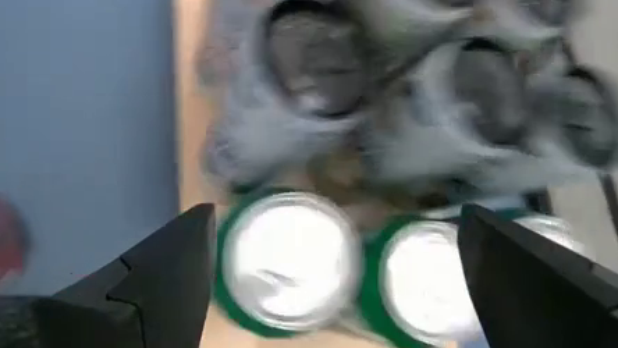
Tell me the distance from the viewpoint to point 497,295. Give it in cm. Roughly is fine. approximately 9 cm
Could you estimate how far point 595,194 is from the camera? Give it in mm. approximately 1638 mm
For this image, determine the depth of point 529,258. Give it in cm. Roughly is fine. approximately 8 cm
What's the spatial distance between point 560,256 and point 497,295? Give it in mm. approximately 15 mm
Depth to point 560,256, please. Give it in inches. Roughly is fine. approximately 3 in
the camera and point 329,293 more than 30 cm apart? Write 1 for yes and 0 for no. 0
